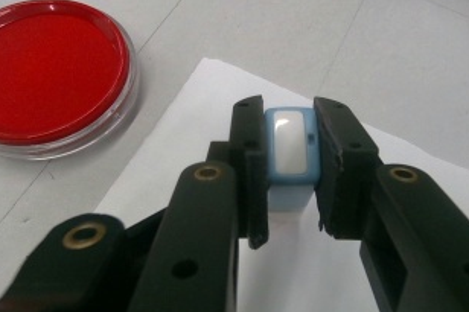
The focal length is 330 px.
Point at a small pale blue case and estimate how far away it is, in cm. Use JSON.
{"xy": [290, 122], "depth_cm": 10.5}
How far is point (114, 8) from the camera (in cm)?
17.7
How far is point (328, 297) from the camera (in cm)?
12.8
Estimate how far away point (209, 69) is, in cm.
16.5
